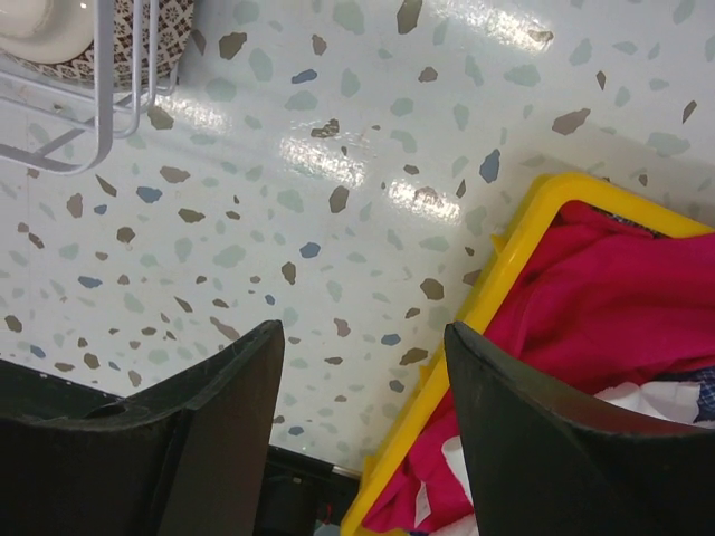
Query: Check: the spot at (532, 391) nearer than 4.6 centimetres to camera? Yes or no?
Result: No
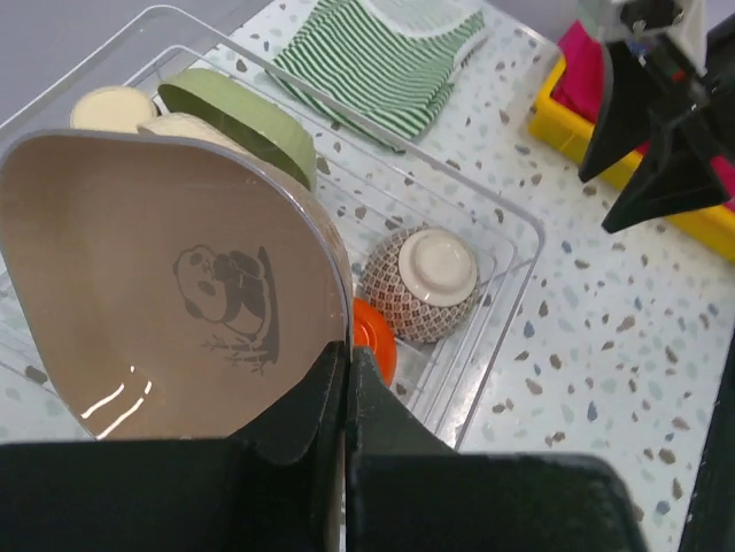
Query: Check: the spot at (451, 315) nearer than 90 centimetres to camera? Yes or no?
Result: Yes
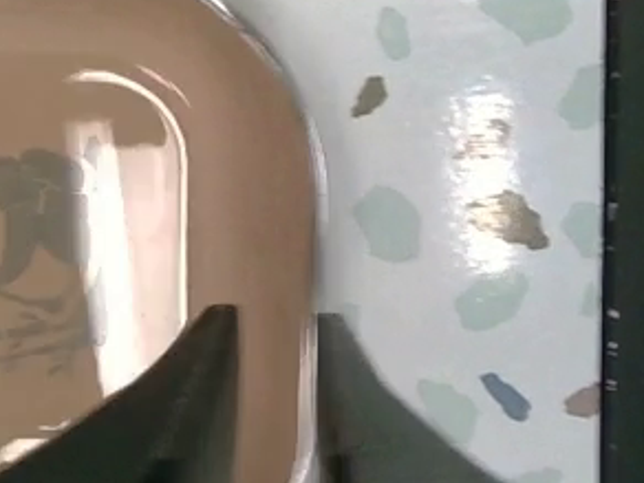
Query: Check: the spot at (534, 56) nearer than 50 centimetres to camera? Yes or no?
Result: Yes
